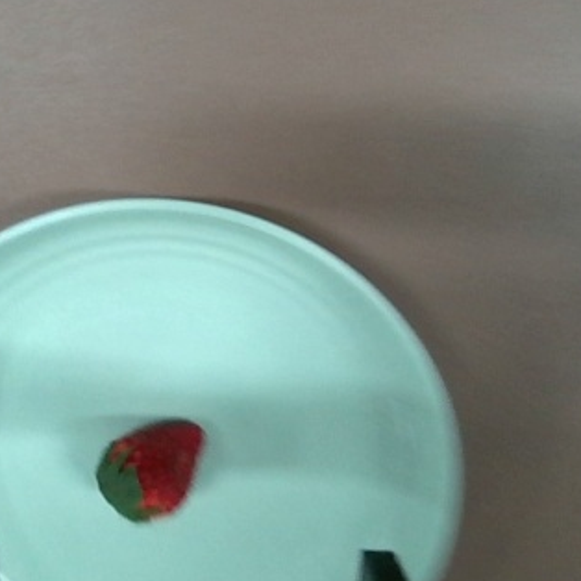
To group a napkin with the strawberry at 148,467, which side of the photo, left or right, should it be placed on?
Left.
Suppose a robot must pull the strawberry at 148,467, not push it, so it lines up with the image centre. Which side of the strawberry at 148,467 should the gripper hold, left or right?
Right.
